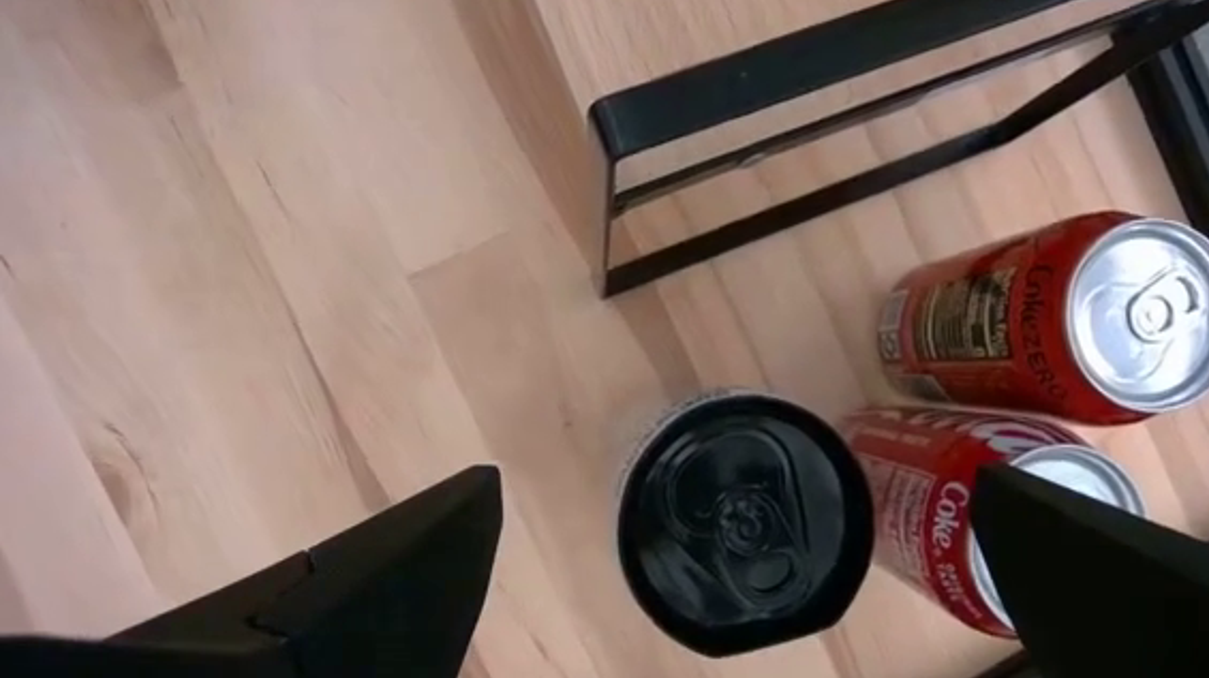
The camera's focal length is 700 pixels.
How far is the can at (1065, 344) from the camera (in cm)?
21.2
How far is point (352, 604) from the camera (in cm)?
6.7
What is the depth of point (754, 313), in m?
0.305
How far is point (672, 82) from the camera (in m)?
0.117
